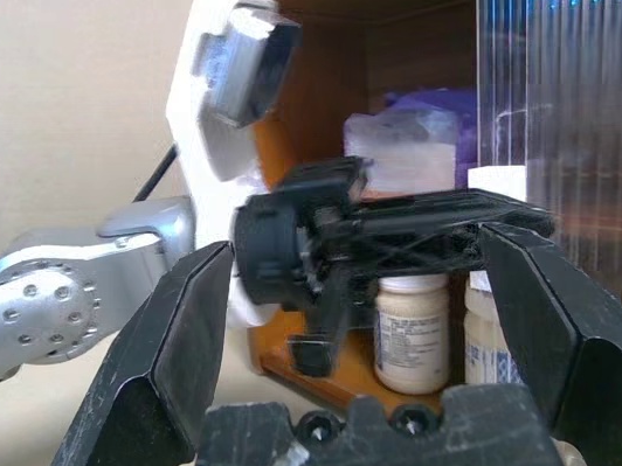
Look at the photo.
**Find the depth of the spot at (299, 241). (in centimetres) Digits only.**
14.5

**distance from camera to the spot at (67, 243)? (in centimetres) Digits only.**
17.0

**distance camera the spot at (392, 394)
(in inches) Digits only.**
11.6

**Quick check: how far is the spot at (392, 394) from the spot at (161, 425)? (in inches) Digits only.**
9.6

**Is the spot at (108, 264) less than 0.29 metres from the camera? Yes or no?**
Yes.

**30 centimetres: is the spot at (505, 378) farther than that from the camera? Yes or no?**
No.

